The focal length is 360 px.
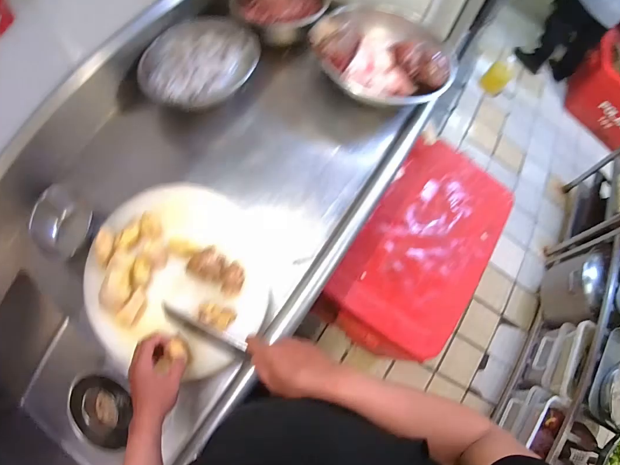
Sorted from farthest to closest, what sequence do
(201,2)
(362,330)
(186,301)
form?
(362,330) → (201,2) → (186,301)

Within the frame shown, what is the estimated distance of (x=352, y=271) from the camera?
1013 mm

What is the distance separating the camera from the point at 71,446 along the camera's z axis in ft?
2.643

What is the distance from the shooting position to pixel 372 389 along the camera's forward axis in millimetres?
423

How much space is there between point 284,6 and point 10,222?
88.6cm

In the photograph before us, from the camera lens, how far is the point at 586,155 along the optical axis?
6.217ft

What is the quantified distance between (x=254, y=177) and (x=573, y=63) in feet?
8.258

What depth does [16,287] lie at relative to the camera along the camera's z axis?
0.680 metres

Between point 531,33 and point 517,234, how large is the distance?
166.8cm

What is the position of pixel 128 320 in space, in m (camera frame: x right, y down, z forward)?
(-0.331, 0.160, 0.582)

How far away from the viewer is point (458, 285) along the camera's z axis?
39.43 inches

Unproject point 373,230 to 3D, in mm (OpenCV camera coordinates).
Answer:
(187, -6, 1063)

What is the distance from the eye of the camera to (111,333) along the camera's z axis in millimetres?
586

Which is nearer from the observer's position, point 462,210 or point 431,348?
point 431,348

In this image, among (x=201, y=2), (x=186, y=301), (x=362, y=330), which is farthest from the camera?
(x=362, y=330)

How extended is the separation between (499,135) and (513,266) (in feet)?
2.695

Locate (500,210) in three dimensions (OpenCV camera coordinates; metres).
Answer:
(0.652, -0.072, 1.112)

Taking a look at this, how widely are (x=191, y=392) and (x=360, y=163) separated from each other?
25.41 inches

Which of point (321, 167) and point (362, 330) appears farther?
point (362, 330)

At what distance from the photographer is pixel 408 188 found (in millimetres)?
1102

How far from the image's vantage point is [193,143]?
862 millimetres

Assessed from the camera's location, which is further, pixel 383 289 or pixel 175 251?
pixel 383 289

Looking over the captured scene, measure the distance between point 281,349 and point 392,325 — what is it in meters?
0.537
